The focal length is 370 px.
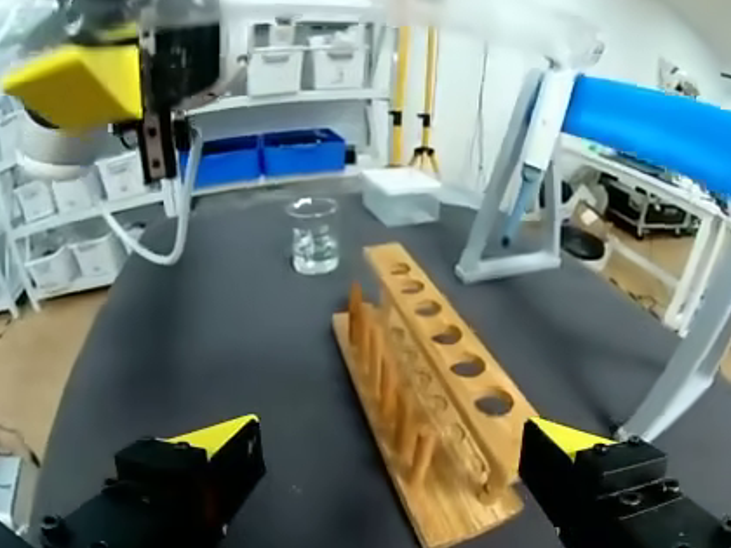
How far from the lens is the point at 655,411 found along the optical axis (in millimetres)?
195

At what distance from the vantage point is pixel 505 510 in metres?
0.179

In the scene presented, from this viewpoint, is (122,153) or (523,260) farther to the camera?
(122,153)

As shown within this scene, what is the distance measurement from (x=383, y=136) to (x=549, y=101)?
83.11 inches

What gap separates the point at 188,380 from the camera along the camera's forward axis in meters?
0.303

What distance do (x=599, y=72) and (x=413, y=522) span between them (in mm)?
3706

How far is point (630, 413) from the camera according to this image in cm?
24.6

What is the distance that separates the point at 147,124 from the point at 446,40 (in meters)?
2.601

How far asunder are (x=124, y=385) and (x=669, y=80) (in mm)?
4949

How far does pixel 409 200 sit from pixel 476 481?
18.12 inches

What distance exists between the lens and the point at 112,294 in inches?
16.90

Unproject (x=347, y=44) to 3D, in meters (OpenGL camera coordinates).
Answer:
(-0.104, 1.071, -1.474)

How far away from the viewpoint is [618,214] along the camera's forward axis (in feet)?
8.704

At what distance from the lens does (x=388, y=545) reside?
17.8cm

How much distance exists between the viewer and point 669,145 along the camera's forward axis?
199 mm

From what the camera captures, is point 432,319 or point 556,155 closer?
point 432,319

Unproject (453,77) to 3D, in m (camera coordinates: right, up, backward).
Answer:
(0.589, 1.391, -2.268)

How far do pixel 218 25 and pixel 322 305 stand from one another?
31.4 centimetres

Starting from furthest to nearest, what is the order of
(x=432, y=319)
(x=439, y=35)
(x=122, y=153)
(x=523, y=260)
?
(x=439, y=35) > (x=122, y=153) > (x=523, y=260) > (x=432, y=319)

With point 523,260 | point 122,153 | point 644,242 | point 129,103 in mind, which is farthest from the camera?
point 644,242

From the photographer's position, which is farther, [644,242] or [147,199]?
[644,242]

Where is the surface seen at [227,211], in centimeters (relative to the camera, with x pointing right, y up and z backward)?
(-27.6, 12.6, -69.0)

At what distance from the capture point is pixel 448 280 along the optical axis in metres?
0.448
